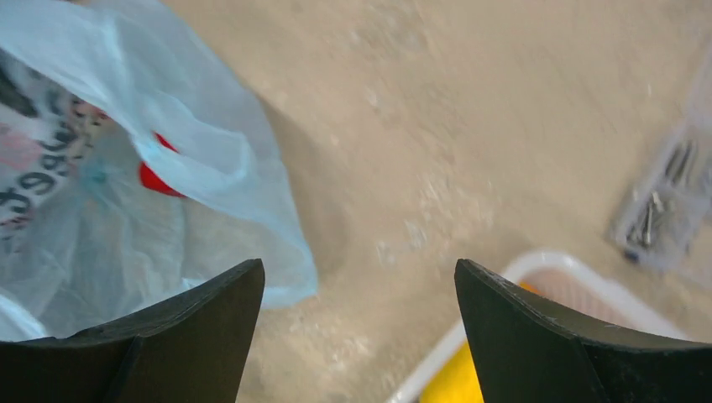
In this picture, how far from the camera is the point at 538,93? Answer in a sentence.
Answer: The camera sees the point at 538,93 at a depth of 0.380 metres.
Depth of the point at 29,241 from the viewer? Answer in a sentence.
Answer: The camera sees the point at 29,241 at a depth of 0.328 metres.
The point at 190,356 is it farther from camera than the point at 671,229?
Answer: nope
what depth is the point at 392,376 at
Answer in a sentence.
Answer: In camera coordinates, the point at 392,376 has a depth of 0.392 metres.
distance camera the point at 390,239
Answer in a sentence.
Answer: Measured from the camera, the point at 390,239 is 0.396 metres away.
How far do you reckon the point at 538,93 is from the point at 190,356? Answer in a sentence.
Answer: The estimated distance from the point at 190,356 to the point at 538,93 is 0.401 metres.
